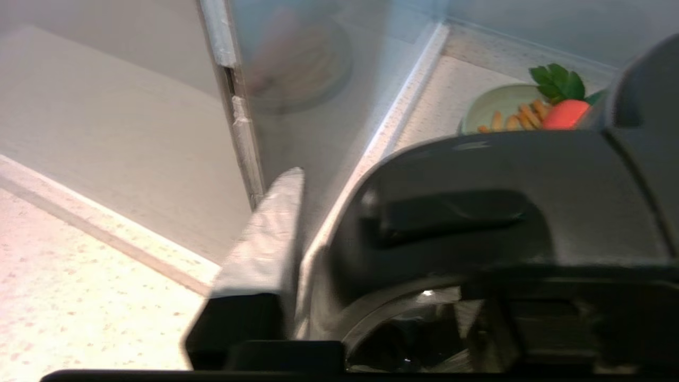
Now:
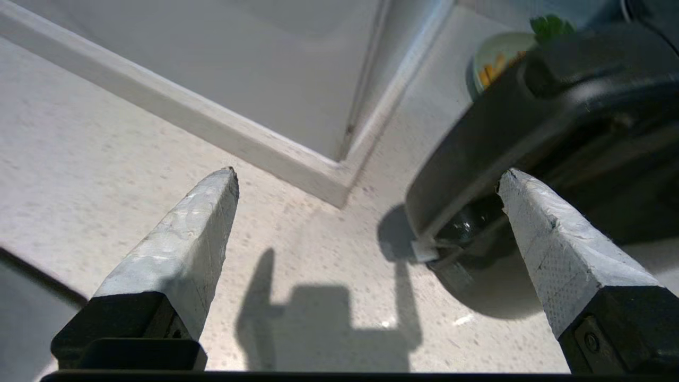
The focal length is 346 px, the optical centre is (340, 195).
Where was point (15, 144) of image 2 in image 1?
out of view
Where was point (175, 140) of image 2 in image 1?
[96, 259]
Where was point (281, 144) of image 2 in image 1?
[207, 271]
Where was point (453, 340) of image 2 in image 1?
out of view
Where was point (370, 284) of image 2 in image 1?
out of view
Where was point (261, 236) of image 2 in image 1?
out of view
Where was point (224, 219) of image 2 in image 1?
on the gripper
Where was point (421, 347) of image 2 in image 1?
out of view
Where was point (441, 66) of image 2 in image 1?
[427, 132]
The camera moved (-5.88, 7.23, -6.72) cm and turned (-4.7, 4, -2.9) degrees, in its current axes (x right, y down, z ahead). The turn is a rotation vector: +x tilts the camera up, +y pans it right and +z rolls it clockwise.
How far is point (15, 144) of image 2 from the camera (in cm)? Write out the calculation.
In image 1: out of view, so can't triangulate
Depth by eye ≈ 30.5 cm
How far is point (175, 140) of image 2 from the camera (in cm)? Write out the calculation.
In image 1: (96, 259)
Lens distortion: small
With the camera's turn undone = (96, 259) rotated by (4.7, -4, 2.9) degrees = (58, 219)
Shift in x = 58 - 175 = -117 px
Pixels from centre = 58 - 340 = -282 px
Depth = (focal length × move right - pixels from centre × move ahead) / shift = (346 × (-5.88) - (-282) × (-6.72)) / (-117) = (-2034.48 - 1895.04) / (-117) = -3929.52 / (-117) = 33.6 cm
